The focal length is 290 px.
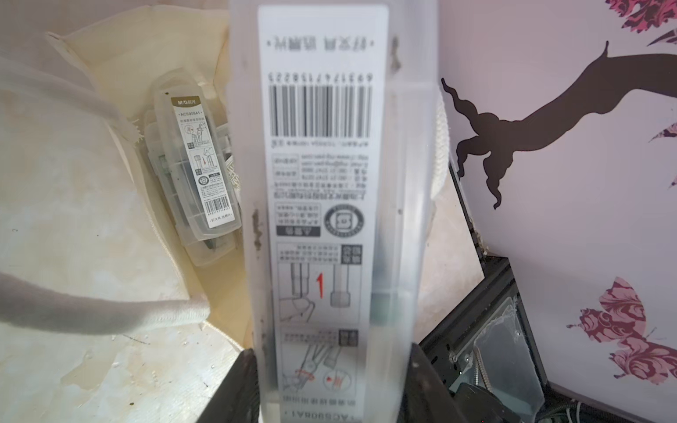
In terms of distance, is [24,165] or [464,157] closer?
[24,165]

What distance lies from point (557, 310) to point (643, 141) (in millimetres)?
309

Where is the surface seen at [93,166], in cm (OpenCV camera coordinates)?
(-23.5, -4.0, 26.8)

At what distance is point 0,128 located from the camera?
0.24m

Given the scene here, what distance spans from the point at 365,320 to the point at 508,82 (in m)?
0.55

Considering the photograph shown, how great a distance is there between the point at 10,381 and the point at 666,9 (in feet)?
2.39

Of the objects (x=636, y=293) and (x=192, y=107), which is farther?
(x=636, y=293)

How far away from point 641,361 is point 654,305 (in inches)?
4.04

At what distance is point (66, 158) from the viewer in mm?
258

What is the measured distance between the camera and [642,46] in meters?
0.36

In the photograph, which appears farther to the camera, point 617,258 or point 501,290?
point 501,290

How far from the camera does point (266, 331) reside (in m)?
0.08

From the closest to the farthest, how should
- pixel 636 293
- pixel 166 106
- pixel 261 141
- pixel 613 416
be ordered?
pixel 261 141, pixel 166 106, pixel 636 293, pixel 613 416

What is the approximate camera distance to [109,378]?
269 millimetres

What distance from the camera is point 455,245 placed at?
0.54 m

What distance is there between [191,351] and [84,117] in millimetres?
241

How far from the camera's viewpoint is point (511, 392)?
0.58 meters

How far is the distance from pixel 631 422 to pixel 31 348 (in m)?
0.82

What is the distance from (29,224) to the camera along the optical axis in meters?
0.24

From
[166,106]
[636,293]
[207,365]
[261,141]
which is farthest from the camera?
[636,293]

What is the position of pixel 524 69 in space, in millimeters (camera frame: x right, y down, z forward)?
(289, -207, 470)

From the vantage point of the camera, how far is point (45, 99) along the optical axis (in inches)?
9.92

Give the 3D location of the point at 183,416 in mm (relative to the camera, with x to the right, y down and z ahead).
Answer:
(-159, 196, 299)
